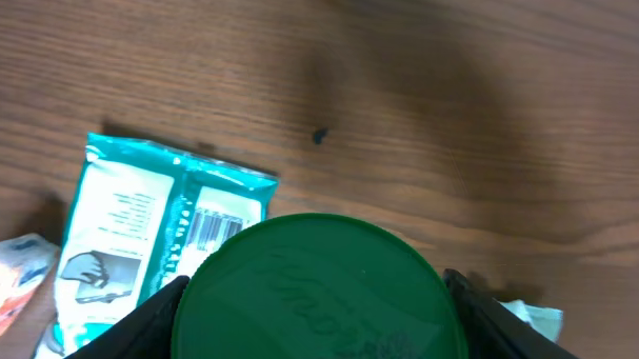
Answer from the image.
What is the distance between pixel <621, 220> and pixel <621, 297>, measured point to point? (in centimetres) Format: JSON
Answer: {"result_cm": 7.2}
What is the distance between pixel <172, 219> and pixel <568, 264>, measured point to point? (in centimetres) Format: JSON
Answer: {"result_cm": 34.7}
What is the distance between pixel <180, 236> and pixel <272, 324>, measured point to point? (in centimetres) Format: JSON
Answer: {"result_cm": 19.8}
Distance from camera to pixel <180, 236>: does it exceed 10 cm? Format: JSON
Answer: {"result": true}
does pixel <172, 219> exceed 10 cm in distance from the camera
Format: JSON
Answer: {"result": true}
